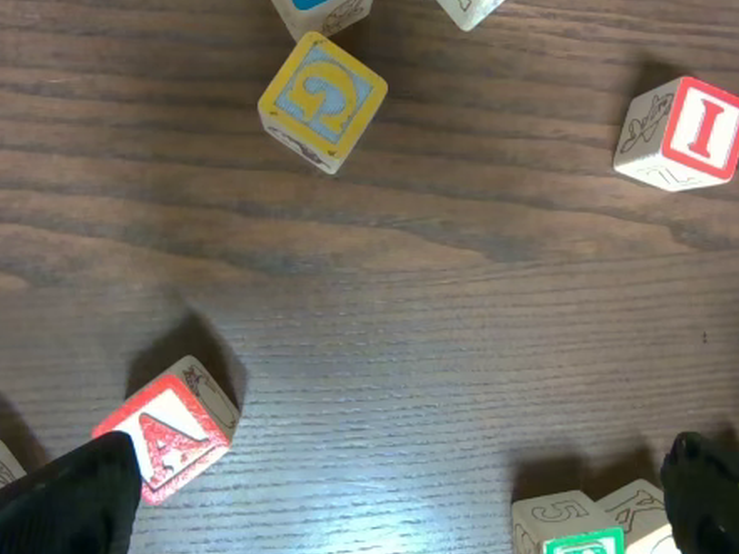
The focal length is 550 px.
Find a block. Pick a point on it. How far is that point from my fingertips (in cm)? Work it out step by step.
Where the fingertips would meet: at (392, 464), depth ~ 9.5 cm
Block: at (168, 430), depth ~ 16.1 cm
Forward = object depth - fingertip depth = 16.1 - 9.5 = 6.6 cm
Right of the fingertips ~ -6.7 cm
Down from the fingertips ~ 1.4 cm
Straight-line distance = sqrt(forward**2 + right**2 + down**2) = sqrt(6.6**2 + (-6.7)**2 + 1.4**2) = 9.5 cm
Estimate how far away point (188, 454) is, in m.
0.162
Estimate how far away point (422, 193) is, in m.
0.203
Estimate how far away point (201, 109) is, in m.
0.189
